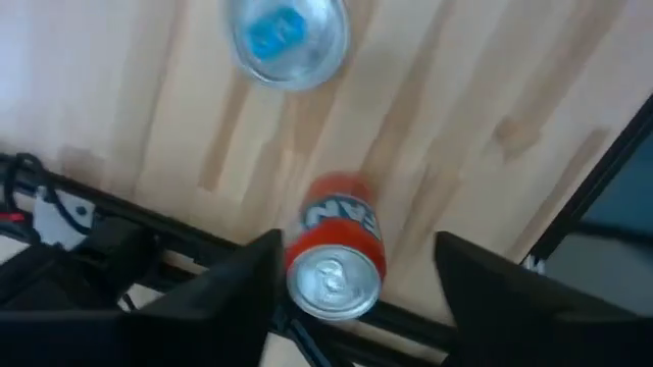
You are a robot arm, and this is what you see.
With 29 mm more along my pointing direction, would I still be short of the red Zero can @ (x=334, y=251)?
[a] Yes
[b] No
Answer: [a] Yes
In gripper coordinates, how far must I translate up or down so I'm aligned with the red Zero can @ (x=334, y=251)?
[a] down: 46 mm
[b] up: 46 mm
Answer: [a] down: 46 mm
